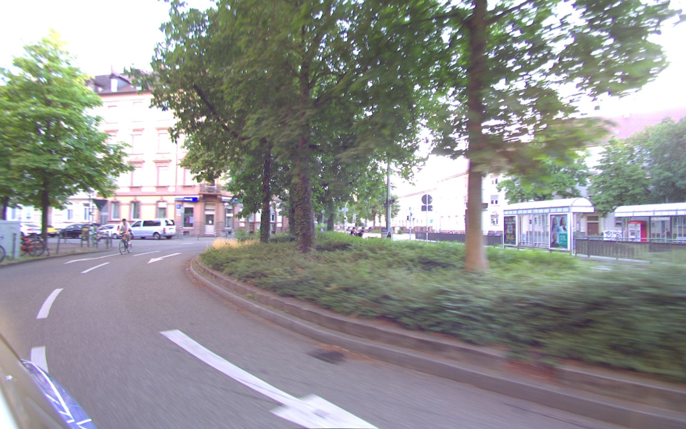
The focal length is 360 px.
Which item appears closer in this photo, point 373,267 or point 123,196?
point 373,267

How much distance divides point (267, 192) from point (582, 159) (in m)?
13.2

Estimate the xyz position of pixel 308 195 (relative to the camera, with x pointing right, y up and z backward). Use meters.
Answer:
(-0.90, 0.55, -11.18)

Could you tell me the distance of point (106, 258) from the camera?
51.3 ft

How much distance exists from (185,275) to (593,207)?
18961 millimetres

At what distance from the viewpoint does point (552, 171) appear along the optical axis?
19.2 feet

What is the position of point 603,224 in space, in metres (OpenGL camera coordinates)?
(37.12, -1.55, -49.78)

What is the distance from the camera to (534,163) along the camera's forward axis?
5.95m

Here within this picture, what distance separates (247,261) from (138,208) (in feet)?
128

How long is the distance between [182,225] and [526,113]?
127 ft

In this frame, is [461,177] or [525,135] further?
[461,177]

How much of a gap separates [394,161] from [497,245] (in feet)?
56.2

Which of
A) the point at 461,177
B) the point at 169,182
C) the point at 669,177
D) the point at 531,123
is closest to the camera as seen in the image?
the point at 531,123

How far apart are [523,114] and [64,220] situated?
1992 inches

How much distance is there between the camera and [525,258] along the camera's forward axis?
25.6ft

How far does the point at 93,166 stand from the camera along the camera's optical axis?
1945 centimetres

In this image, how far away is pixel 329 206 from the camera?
22690mm

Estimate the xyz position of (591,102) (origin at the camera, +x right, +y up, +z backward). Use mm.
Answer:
(3371, 1428, -4743)

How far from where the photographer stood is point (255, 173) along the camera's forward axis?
60.1 feet

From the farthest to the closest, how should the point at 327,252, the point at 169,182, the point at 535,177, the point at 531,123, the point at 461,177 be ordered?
the point at 461,177
the point at 169,182
the point at 327,252
the point at 535,177
the point at 531,123

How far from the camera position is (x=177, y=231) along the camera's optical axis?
3858 centimetres

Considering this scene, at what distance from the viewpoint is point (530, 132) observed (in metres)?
6.40

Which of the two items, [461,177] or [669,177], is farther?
[461,177]
